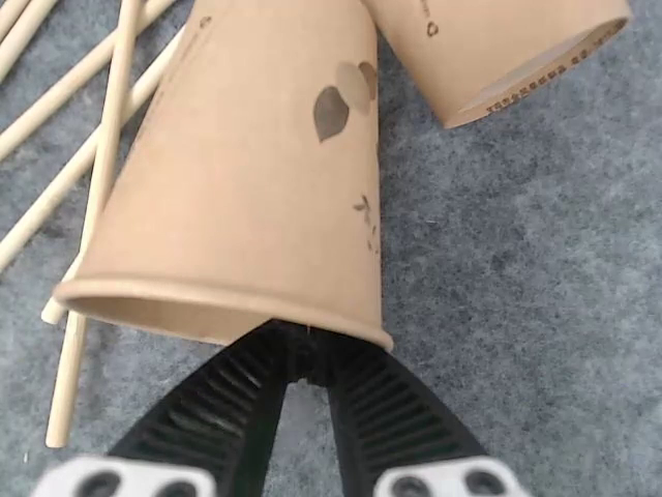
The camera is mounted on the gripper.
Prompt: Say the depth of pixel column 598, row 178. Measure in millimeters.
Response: 156

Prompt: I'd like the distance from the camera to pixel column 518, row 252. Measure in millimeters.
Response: 152

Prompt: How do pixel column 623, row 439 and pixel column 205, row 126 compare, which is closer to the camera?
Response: pixel column 205, row 126

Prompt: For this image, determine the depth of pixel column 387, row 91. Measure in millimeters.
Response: 162

